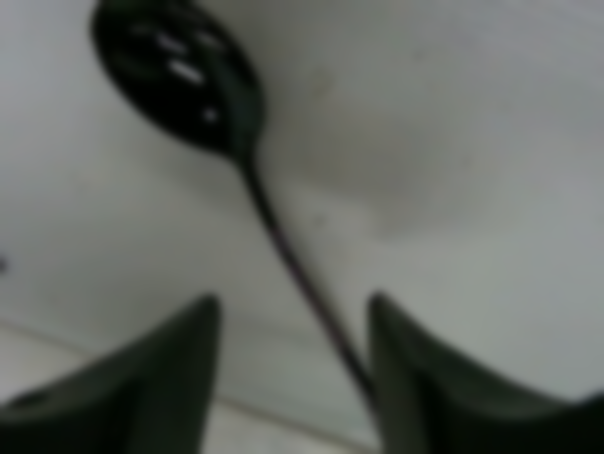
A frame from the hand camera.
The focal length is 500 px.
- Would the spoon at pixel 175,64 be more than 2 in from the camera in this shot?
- Yes.
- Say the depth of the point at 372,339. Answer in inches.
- 5.2 in.
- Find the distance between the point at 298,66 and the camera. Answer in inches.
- 5.4 in.
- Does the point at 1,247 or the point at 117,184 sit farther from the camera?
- The point at 1,247.
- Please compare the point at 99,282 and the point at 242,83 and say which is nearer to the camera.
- The point at 242,83.
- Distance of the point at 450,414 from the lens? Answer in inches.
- 2.5 in.
